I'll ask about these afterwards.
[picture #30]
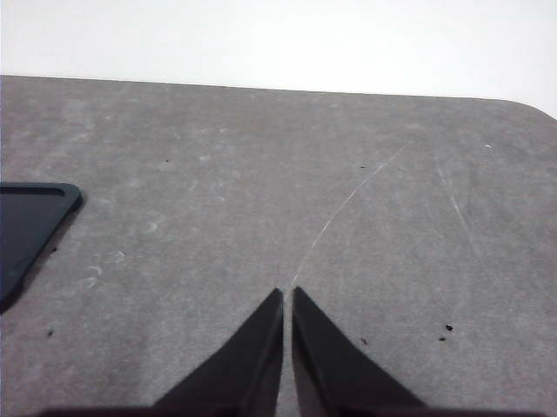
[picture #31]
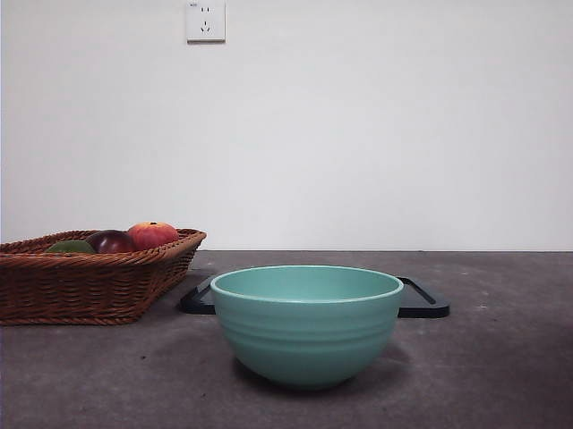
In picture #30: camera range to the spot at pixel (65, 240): 12.5 inches
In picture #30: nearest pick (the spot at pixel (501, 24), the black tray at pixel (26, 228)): The black tray at pixel (26, 228)
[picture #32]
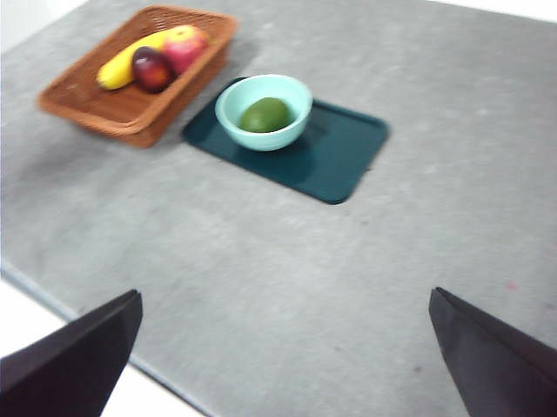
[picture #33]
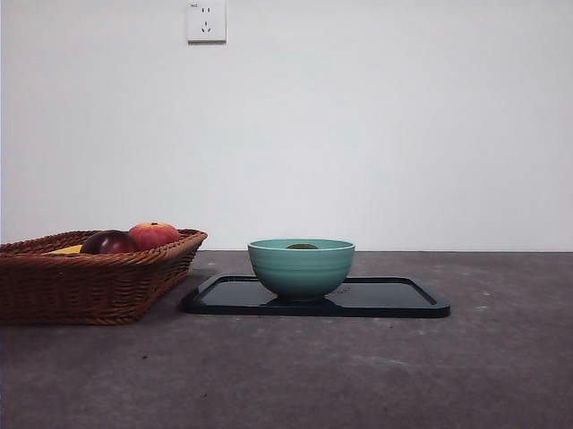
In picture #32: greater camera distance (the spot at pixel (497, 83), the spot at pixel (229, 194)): The spot at pixel (497, 83)
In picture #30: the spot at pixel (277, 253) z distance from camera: 12.8 inches
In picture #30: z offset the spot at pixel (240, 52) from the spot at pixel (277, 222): 11.9 inches
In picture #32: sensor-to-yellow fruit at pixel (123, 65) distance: 24.1 inches
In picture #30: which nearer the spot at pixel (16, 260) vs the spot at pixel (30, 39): The spot at pixel (16, 260)
